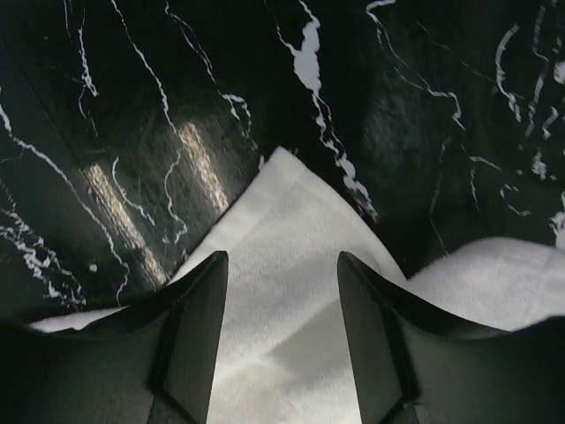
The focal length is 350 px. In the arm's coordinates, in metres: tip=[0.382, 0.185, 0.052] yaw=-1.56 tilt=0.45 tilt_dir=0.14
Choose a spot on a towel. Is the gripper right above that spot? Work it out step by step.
Towel: at (283, 367)
Where the gripper would land: (287, 221)
Error right in the picture ≈ -0.001 m
Error up in the picture ≈ -0.090 m
Picture right, in the arm's axes = (cos(yaw), sin(yaw)) = (cos(-1.56), sin(-1.56)) = (0.011, -1.000)
Picture up, in the arm's axes = (-sin(yaw), cos(yaw)) = (1.000, 0.011)
Move = error right × picture right + error up × picture up = -0.001 × (0.011, -1.000) + (-0.090) × (1.000, 0.011) = (-0.090, 0.000) m
Goal = tip + move = (0.382, 0.185) + (-0.090, 0.000) = (0.292, 0.185) m
Distance to move = √((-0.090)² + 0.000²) = 0.090 m
Lined up (within 0.02 m)? 0.090 ≥ 0.02, so no
